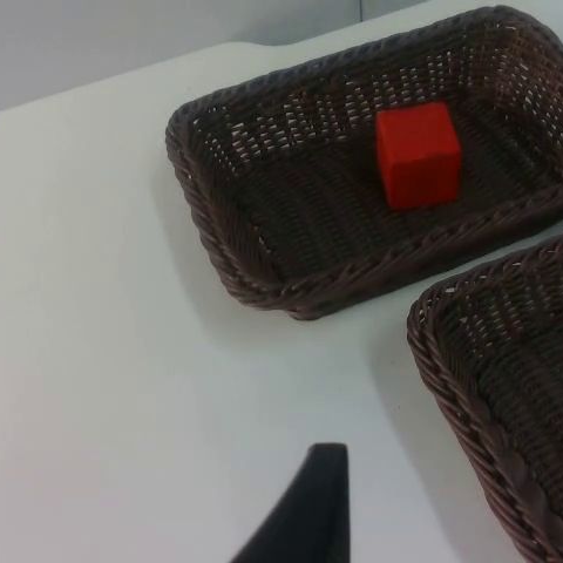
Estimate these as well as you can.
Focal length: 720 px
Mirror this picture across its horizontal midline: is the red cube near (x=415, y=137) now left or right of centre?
Right.

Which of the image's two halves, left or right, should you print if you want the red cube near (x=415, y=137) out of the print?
Left.

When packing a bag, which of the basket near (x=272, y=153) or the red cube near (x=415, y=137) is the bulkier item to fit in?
The basket.

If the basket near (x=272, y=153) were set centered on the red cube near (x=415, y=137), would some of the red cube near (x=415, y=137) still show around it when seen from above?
No.

